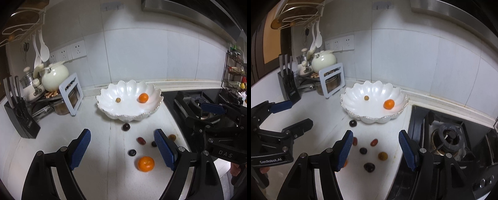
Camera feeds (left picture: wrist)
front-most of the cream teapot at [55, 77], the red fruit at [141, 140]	red fruit
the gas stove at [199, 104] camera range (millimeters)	327
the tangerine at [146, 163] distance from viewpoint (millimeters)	195
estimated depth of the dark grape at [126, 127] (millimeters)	320
